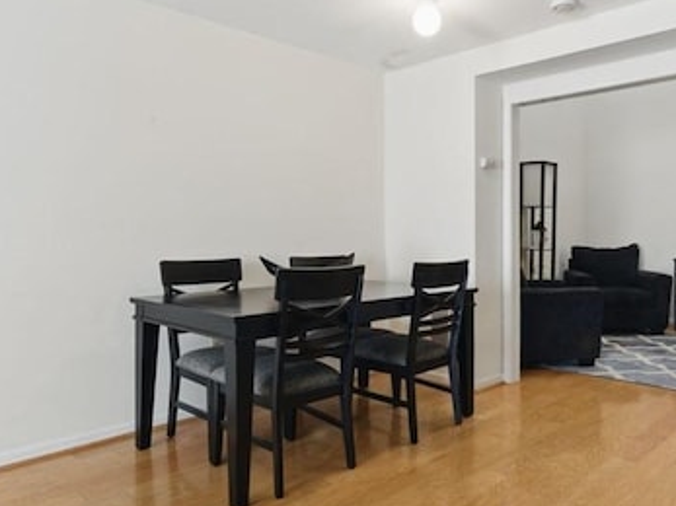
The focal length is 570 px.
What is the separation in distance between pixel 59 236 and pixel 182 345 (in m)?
0.88

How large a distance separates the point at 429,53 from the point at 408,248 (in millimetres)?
1405

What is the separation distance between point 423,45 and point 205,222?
1.80 metres

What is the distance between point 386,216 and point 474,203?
0.83 metres

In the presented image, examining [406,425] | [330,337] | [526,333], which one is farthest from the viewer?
[526,333]

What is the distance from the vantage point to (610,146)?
21.7 feet

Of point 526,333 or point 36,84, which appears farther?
point 526,333

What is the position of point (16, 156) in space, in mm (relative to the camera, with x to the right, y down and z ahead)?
(-1458, -453, 2874)

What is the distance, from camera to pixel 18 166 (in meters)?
2.88

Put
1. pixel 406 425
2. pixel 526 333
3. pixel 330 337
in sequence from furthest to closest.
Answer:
1. pixel 526 333
2. pixel 406 425
3. pixel 330 337

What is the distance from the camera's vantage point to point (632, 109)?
641 centimetres

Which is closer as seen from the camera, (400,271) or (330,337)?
(330,337)

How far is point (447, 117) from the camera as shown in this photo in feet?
12.9

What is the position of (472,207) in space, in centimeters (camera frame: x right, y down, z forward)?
(92, -31, 380)

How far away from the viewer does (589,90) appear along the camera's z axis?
11.2 feet

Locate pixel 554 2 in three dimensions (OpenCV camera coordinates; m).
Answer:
(1.15, -1.33, 2.86)

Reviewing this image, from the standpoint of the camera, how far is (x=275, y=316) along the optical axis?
242 cm

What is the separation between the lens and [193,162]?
3413mm

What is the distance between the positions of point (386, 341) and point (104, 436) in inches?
59.3

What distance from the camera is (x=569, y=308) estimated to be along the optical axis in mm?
4226

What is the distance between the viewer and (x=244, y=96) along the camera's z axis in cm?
361

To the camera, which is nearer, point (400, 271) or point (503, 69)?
point (503, 69)

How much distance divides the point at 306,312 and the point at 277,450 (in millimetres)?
557
